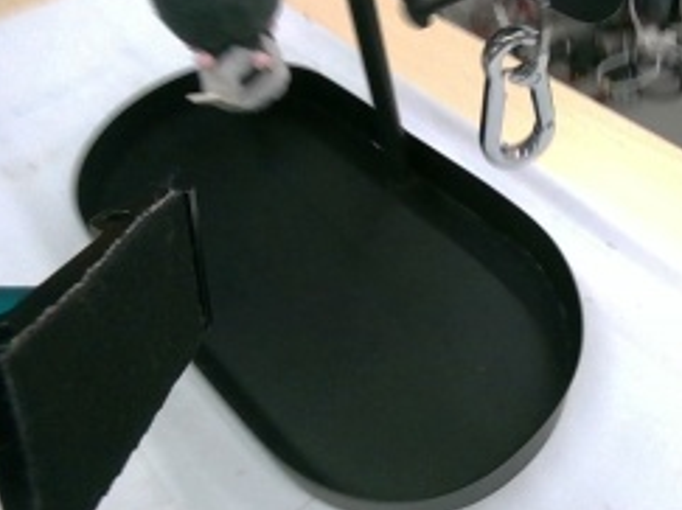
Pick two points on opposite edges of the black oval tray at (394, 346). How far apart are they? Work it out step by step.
True size ≈ 15.4 cm
Edges: (220, 391), (449, 163)
Size in pixels = √((449 − 220)² + (391 − 163)²) = 323 px
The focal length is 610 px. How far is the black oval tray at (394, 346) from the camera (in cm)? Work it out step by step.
Depth = focal length × true size ÷ size in pixels = 610 × 15.4 ÷ 323 = 29.1 cm
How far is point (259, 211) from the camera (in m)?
0.341
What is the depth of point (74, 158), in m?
0.378
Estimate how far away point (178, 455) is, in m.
0.257
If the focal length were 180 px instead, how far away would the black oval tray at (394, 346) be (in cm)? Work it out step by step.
Depth = focal length × true size ÷ size in pixels = 180 × 15.4 ÷ 323 = 8.6 cm
